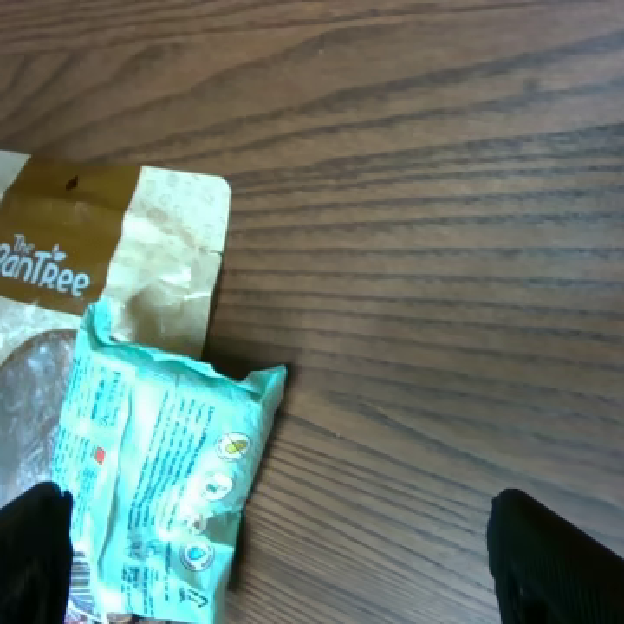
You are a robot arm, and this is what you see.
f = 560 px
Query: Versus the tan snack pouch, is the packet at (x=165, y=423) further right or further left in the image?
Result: right
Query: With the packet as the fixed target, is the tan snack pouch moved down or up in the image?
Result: down
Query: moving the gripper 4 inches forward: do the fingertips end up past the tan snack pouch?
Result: no
